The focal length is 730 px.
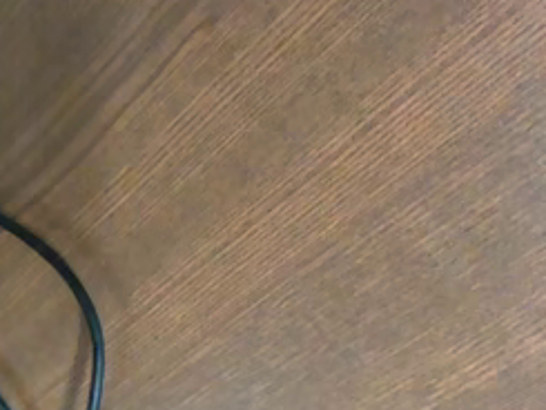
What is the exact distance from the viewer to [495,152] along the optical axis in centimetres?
28.4

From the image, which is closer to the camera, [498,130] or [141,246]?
[498,130]

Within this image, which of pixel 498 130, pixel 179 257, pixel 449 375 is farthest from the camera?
pixel 179 257

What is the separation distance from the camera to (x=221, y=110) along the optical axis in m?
0.31

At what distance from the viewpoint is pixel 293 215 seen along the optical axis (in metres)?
0.31

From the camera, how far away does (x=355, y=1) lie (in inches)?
11.27

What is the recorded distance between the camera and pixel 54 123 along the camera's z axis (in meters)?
0.33

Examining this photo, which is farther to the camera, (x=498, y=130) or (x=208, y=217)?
(x=208, y=217)

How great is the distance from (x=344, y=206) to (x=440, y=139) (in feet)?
0.15

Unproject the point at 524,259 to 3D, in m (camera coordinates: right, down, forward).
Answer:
(0.096, 0.022, 0.288)

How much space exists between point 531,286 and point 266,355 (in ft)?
0.37

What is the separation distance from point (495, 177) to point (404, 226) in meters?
0.04

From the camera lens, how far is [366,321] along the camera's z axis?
0.31 meters

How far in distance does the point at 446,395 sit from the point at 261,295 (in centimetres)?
8.8

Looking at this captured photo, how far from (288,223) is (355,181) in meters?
0.03

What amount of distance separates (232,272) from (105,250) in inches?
2.45

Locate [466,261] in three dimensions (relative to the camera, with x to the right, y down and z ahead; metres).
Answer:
(0.076, 0.023, 0.293)

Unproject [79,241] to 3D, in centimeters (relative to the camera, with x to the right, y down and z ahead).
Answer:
(-9.2, 1.7, 33.5)

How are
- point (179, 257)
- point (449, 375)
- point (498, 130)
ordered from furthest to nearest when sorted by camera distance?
1. point (179, 257)
2. point (449, 375)
3. point (498, 130)

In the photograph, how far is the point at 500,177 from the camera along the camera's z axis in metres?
0.28

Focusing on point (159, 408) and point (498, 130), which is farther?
point (159, 408)

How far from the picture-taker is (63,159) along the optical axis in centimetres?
32.9

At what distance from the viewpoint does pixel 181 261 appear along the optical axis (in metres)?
0.32
